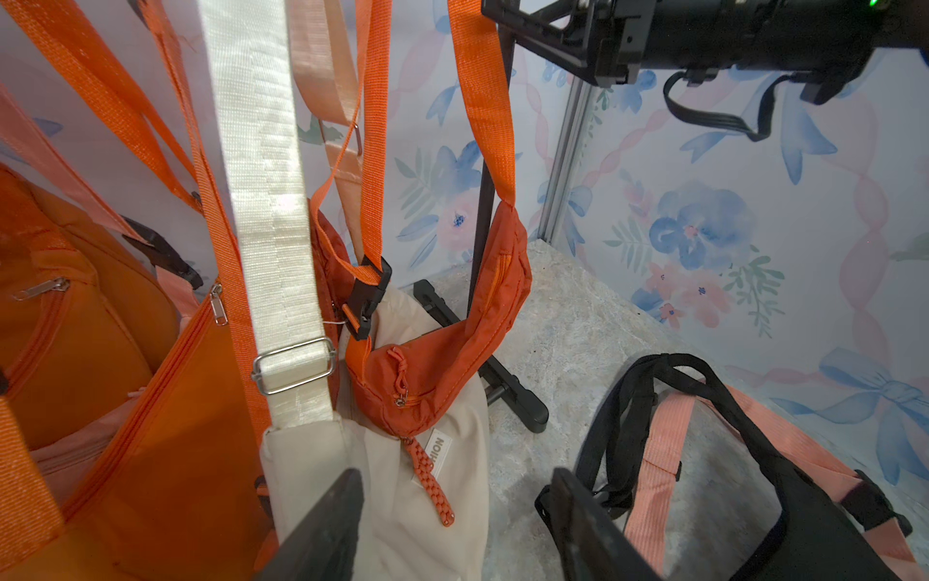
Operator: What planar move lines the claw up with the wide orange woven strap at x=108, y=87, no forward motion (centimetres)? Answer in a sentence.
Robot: The end effector points straight at the wide orange woven strap at x=108, y=87 after shifting 20.3 centimeters to the left and 10.4 centimeters up.
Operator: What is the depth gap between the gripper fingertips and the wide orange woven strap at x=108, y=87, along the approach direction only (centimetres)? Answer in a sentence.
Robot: Depth-wise, along the approach, the wide orange woven strap at x=108, y=87 lies in front of the fingers by 15.7 centimeters.
